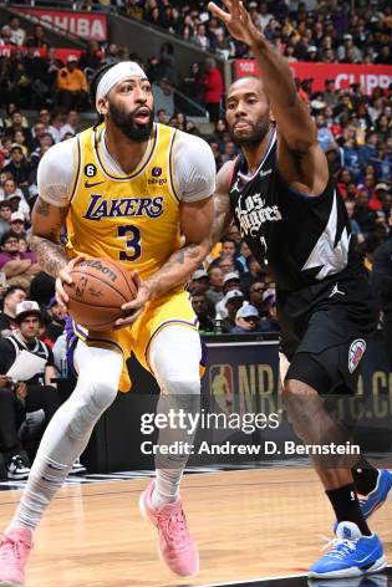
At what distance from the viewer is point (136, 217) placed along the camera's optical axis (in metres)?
5.45

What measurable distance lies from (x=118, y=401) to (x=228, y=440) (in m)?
1.53

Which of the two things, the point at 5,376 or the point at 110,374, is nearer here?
the point at 110,374

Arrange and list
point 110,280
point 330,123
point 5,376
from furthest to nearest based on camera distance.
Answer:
point 330,123 > point 5,376 > point 110,280

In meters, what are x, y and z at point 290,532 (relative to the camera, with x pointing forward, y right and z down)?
(6.85, 0.53, 1.35)

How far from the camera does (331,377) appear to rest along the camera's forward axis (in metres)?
5.30

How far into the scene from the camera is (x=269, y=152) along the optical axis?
5.47 meters

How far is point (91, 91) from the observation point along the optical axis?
561cm

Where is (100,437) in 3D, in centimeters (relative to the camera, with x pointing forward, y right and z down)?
(1022, -80, 121)

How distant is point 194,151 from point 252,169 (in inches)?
11.1

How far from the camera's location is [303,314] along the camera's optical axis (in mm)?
5532

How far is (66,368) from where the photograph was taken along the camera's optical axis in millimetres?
10679

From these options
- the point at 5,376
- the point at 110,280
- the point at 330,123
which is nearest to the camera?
the point at 110,280

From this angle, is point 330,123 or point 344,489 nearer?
point 344,489

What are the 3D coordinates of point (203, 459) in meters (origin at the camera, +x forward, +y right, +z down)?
(10.75, 0.07, 1.46)

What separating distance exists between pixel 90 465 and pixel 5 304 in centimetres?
179

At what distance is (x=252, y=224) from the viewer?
18.0 feet

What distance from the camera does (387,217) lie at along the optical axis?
18.3m

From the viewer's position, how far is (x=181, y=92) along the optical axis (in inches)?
864

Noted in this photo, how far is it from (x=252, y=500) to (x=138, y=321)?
3.26 m

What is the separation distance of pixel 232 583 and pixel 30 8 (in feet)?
62.3

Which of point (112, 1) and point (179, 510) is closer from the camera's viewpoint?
point (179, 510)

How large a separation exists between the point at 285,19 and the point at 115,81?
2203cm
